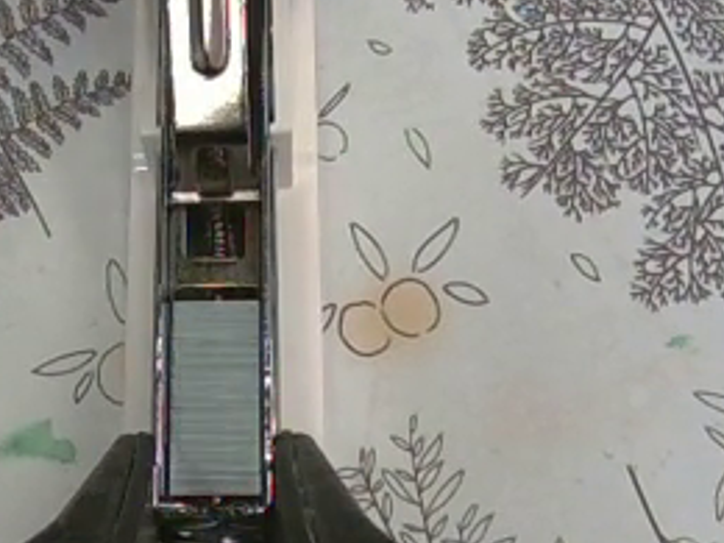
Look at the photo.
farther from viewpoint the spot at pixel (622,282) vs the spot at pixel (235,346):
spot at pixel (622,282)
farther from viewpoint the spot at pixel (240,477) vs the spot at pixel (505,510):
spot at pixel (505,510)
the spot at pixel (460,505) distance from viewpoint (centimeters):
16.4
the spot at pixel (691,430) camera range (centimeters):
17.0
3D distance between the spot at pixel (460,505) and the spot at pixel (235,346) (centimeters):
4.4
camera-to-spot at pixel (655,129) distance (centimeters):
18.6
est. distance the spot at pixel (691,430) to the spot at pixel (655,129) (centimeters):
5.0
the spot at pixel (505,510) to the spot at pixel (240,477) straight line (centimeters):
4.4
